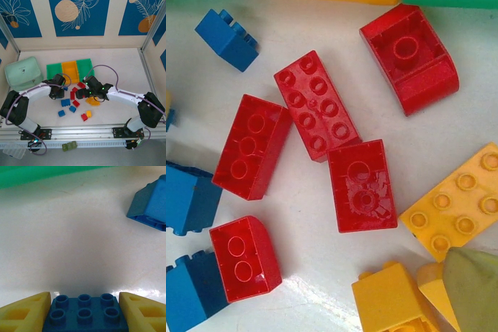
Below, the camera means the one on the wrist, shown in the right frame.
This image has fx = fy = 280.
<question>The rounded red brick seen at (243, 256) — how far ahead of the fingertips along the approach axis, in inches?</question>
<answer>Approximately 2.5 inches.</answer>
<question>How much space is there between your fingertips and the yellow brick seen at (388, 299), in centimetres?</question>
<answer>Looks like 7.8 centimetres.</answer>
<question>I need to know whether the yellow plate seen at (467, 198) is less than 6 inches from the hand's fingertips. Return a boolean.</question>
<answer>True</answer>
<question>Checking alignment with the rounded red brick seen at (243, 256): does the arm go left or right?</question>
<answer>Should be left.</answer>
